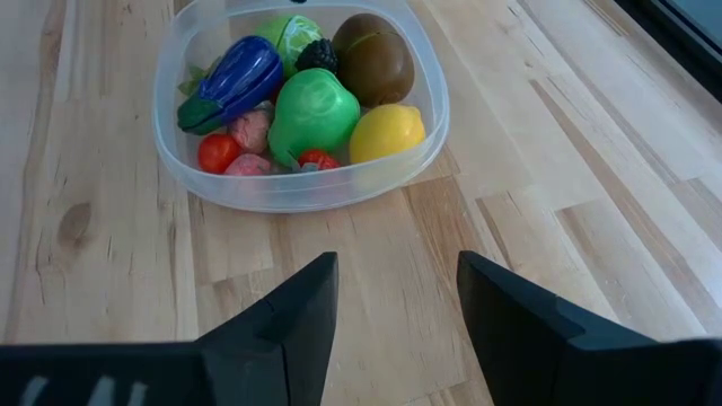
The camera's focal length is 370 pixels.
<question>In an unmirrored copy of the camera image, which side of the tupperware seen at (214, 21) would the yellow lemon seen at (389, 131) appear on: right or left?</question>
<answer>right</answer>
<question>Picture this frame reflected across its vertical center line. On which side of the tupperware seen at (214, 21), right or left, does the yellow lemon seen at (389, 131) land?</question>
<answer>left</answer>
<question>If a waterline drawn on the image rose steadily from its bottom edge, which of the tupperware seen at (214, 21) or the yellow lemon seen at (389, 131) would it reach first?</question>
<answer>the yellow lemon</answer>
